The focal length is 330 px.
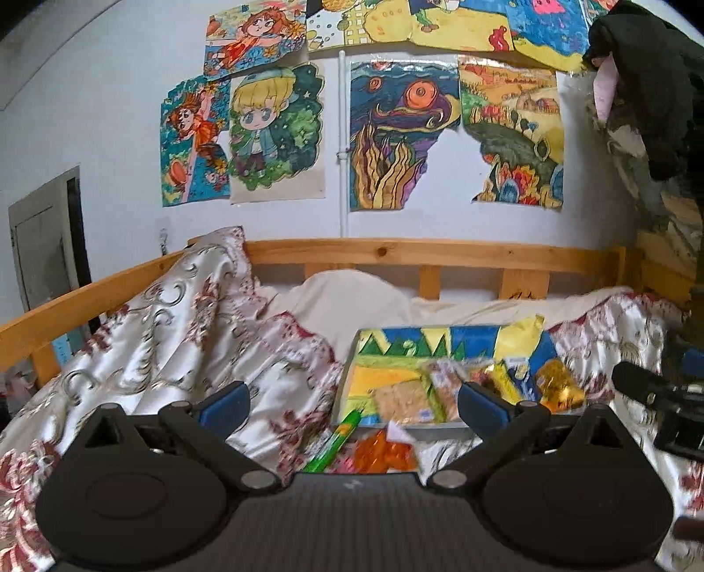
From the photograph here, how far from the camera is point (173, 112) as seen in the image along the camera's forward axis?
2.358 ft

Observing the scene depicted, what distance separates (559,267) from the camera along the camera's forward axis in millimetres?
639

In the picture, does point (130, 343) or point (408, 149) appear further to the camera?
point (408, 149)

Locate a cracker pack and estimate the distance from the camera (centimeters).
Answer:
[398, 398], 45.9 centimeters

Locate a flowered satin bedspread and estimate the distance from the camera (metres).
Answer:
[176, 335], 0.457 metres

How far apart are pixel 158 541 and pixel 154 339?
47.9cm

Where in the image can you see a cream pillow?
(348, 299)

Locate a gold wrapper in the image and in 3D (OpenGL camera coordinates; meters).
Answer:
[559,385], at (0.304, -0.118, -0.407)

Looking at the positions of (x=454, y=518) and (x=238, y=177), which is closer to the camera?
(x=454, y=518)

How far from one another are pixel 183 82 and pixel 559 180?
1.051 m

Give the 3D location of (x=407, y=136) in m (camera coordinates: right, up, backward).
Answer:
(0.120, 0.390, -0.669)

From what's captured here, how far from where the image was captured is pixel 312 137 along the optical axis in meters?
0.699

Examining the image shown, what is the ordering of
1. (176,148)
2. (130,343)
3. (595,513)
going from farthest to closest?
(176,148) > (130,343) > (595,513)

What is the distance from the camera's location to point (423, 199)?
2.339ft

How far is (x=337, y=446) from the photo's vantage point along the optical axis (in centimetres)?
36.1

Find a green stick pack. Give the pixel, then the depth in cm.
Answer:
[337,442], 36.3 cm

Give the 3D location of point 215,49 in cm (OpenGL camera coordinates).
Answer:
(-39.2, 72.3, -63.9)

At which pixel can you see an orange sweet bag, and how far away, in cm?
(385, 453), 35.9 cm

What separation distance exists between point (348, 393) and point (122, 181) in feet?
3.229

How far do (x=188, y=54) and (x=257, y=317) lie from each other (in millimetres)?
823

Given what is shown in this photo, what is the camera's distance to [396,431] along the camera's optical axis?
364 mm

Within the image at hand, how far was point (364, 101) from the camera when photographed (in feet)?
2.146

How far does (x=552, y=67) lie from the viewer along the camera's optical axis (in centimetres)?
52.8
